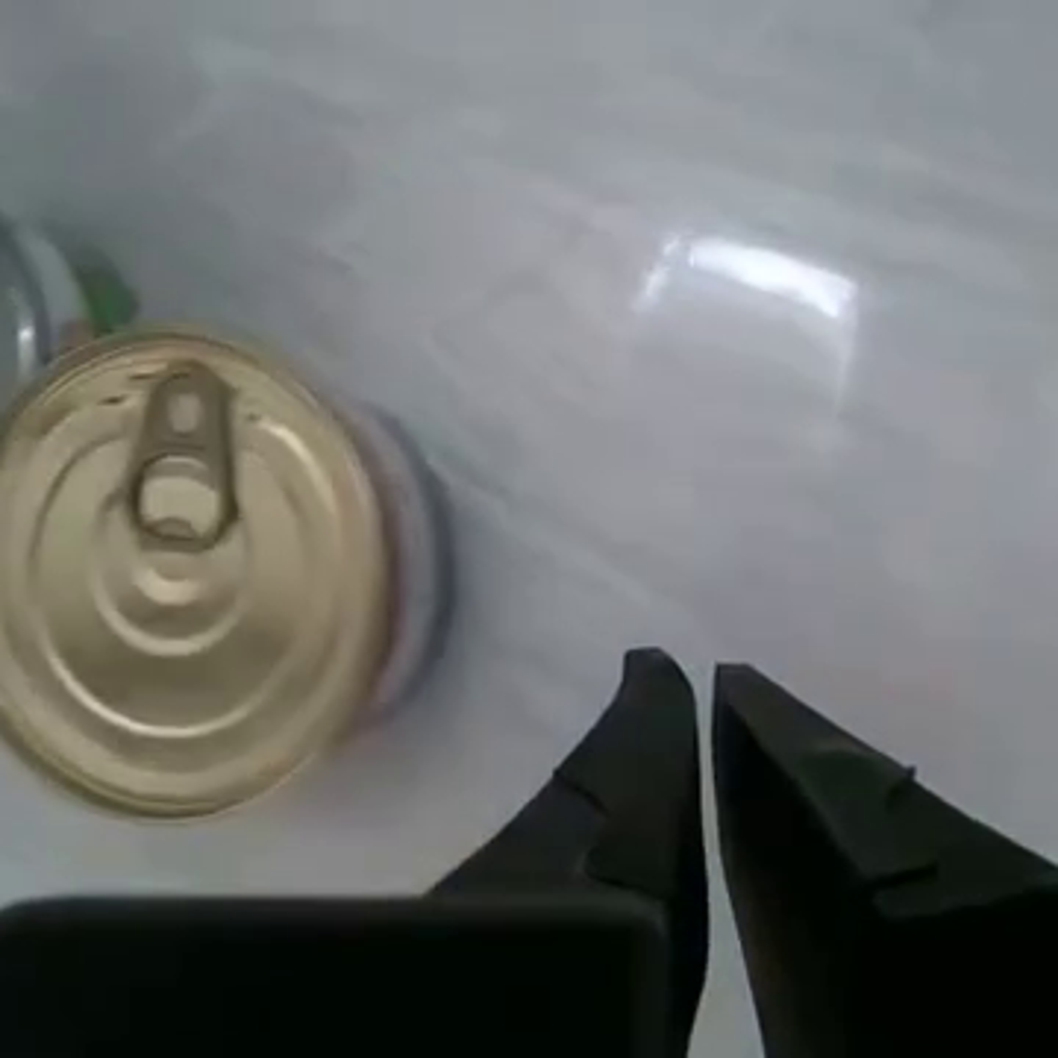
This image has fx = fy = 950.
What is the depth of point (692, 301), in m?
0.196
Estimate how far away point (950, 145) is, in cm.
18.8
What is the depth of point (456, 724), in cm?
20.3
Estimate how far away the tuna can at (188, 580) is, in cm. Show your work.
True size ~ 8.4 cm
Edges: (70, 788), (303, 379)
Apparent size = sqrt((303 - 70)**2 + (788 - 379)**2) = 471 px
Distance = focal length * true size / apparent size = 950 * 8.4 / 471 = 16.9 cm
